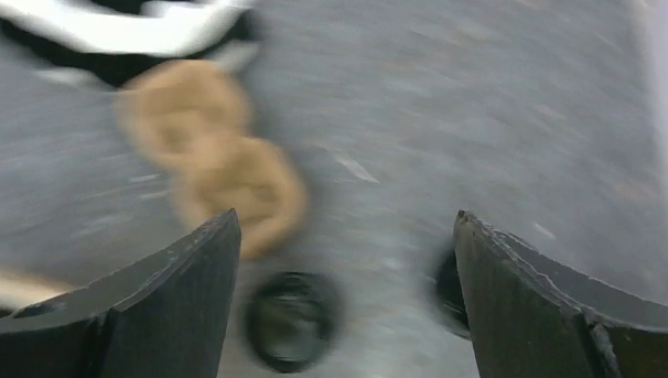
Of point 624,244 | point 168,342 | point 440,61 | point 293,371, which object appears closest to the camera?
point 168,342

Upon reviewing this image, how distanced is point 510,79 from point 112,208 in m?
0.490

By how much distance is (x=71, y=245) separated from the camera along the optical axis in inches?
20.37

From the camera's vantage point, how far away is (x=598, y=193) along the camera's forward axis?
1.760ft

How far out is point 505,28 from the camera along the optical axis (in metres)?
0.601

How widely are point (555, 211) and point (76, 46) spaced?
1.835 feet

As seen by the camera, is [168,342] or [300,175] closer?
[168,342]

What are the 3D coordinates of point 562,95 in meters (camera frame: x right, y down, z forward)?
(0.283, -0.116, 0.573)

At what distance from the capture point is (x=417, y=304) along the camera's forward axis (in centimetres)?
50.0

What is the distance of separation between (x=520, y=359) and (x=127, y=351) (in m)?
0.069

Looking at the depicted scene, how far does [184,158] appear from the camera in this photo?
47.2 cm

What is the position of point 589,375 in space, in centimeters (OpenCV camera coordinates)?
(3.5, 2.5, 6.4)

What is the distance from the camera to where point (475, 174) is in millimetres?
542

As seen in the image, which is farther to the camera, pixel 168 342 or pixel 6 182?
pixel 6 182

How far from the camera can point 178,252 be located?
110mm

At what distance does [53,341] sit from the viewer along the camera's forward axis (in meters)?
0.057

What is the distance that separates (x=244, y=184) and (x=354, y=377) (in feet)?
0.735

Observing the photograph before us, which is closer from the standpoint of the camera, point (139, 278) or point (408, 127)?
point (139, 278)

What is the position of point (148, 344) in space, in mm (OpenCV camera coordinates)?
(-31, 26, 82)

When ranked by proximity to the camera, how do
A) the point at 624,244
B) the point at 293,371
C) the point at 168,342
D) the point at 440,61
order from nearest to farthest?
the point at 168,342, the point at 293,371, the point at 624,244, the point at 440,61

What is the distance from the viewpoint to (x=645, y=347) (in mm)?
51

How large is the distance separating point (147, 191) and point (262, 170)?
0.148 m

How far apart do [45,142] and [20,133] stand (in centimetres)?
3.3
